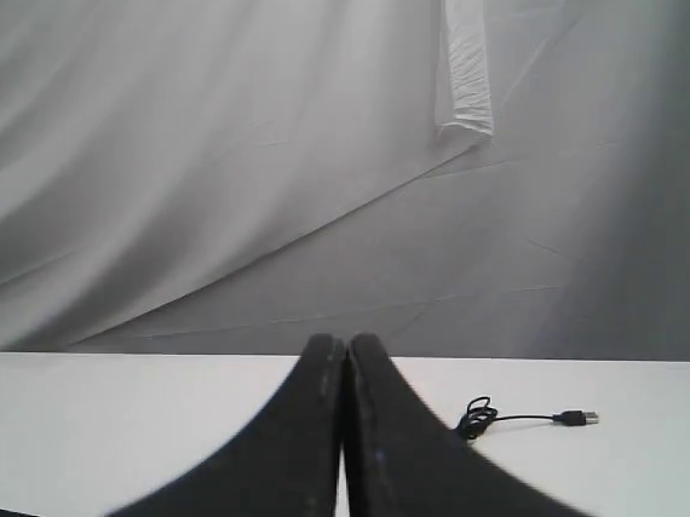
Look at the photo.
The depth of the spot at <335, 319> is 48.0 inches.
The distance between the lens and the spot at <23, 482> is 22.8 inches.
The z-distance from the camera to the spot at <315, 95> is 41.8 inches.
